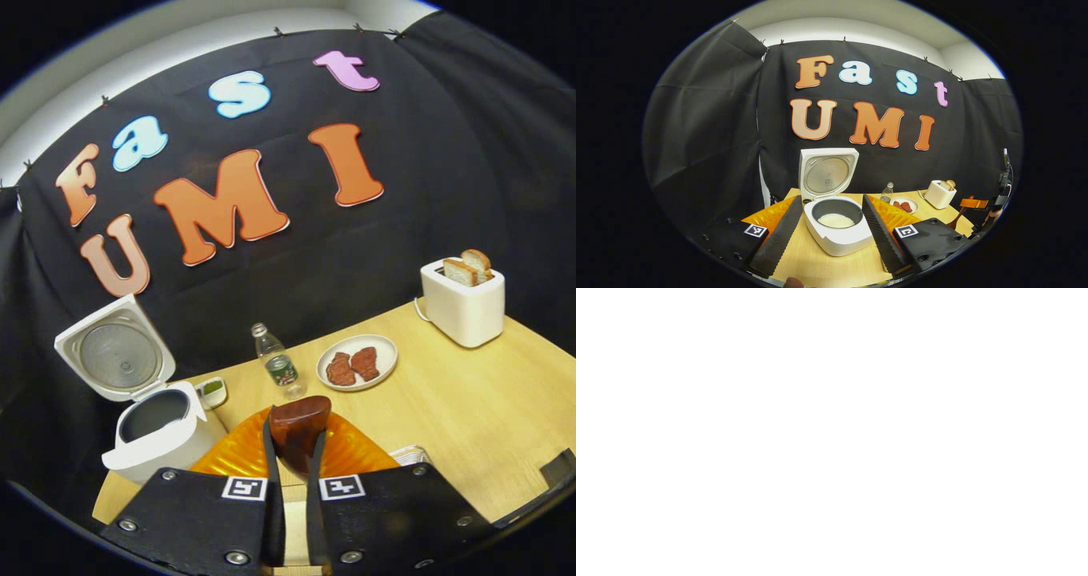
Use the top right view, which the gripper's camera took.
Prompt: Work out how far the spot at pixel [787, 82] is from the camera's viewpoint.
(A) 20.7 cm (B) 159.6 cm (C) 40.8 cm (D) 80.7 cm
Response: D

Prompt: Which is nearer to us in this shot, the spot at pixel [847, 175] or the spot at pixel [830, 90]?
(A) the spot at pixel [847, 175] (B) the spot at pixel [830, 90]
Response: A

Prompt: From where the camera stands, is the spot at pixel [916, 92] or the spot at pixel [732, 89] closer?
(A) the spot at pixel [732, 89] (B) the spot at pixel [916, 92]
Response: A

Prompt: How much farther than the spot at pixel [847, 220] is the spot at pixel [885, 186] from the camera?
(A) 24.8 cm (B) 14.2 cm (C) 75.2 cm (D) 43.2 cm
Response: D

Prompt: Can you estimate how far the spot at pixel [916, 92] is from the spot at pixel [885, 186]?
(A) 89.4 cm (B) 184.7 cm
Response: A

Prompt: how far is it the spot at pixel [732, 89] to the spot at pixel [847, 220]
(A) 51.3 cm (B) 104.9 cm
Response: B

